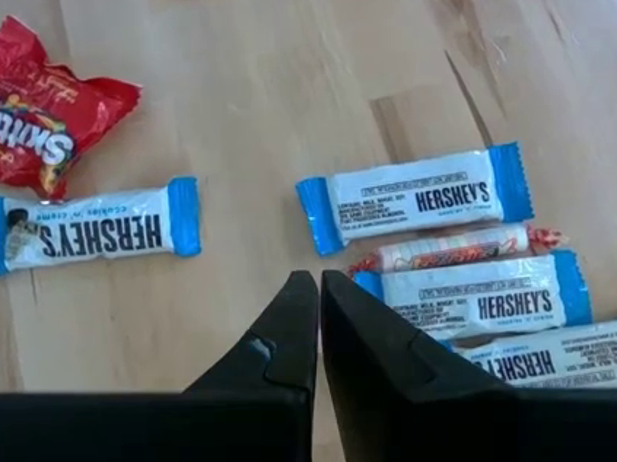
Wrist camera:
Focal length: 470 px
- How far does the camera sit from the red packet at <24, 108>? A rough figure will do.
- Approximately 8 inches
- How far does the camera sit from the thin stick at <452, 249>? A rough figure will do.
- Approximately 8 inches
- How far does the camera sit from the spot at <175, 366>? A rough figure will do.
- Approximately 8 inches
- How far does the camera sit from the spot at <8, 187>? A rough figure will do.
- Approximately 8 inches
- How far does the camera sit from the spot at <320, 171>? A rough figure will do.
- Approximately 8 inches
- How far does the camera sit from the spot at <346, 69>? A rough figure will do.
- Approximately 9 inches
